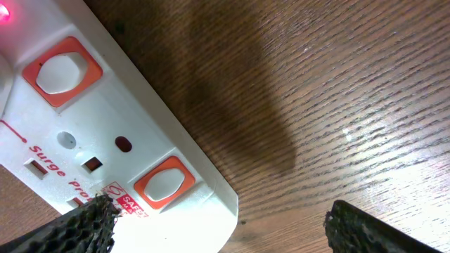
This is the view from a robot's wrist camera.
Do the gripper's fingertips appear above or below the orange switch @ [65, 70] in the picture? Below
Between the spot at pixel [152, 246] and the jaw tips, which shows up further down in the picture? The spot at pixel [152, 246]
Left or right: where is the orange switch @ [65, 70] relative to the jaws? Left
